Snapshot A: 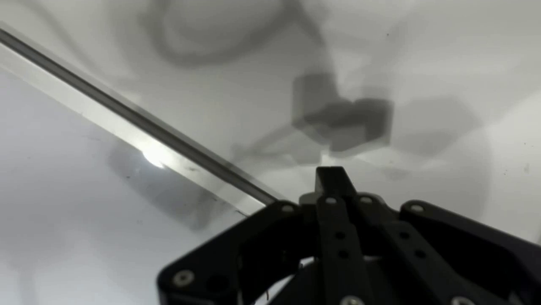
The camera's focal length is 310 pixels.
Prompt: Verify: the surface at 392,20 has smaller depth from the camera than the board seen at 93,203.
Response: Yep

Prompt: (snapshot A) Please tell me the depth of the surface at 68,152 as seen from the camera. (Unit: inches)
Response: 7.2 inches

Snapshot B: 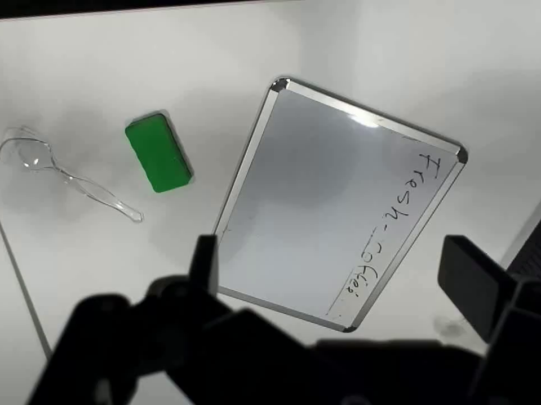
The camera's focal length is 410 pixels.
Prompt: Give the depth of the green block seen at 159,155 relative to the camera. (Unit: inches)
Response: 21.9 inches

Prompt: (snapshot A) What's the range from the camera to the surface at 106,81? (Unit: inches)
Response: 6.8 inches

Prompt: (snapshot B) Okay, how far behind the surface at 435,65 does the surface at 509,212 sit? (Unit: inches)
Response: 3.5 inches

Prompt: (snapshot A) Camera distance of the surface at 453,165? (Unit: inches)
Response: 7.8 inches

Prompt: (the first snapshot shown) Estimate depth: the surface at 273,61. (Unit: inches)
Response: 6.8 inches

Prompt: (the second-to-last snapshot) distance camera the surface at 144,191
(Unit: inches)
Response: 7.6 inches

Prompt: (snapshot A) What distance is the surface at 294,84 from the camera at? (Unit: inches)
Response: 7.0 inches

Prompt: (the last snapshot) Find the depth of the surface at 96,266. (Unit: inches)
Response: 26.2 inches

